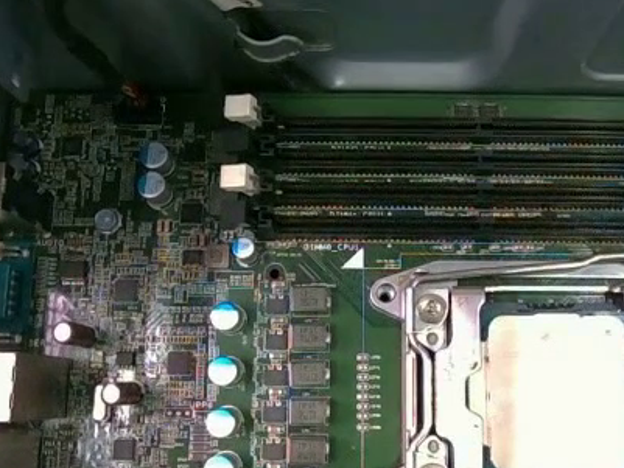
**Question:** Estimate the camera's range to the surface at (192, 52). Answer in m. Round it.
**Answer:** It's about 0.18 m away.

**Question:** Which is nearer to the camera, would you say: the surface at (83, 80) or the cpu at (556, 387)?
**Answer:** The cpu at (556, 387), it seems.

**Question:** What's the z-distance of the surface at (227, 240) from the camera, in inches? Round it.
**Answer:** Maybe 7 in.

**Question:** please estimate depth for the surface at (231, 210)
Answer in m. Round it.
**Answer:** Roughly 0.17 m.

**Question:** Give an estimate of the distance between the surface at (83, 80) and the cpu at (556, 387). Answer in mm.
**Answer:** They're about 163 mm apart.

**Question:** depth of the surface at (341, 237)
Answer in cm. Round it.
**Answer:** It's about 18 cm away.

